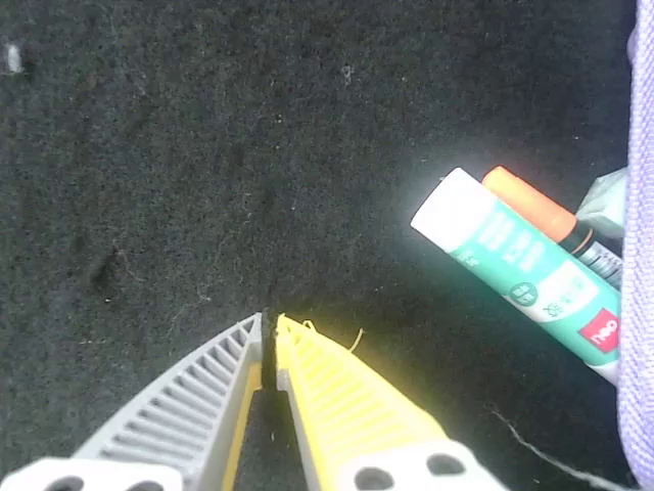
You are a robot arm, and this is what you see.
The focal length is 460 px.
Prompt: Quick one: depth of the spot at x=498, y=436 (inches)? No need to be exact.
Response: 6 inches

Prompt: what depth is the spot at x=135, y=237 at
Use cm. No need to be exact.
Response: 15 centimetres

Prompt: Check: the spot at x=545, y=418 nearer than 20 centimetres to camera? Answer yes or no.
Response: Yes

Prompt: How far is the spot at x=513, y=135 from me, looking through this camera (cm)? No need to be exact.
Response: 14 centimetres

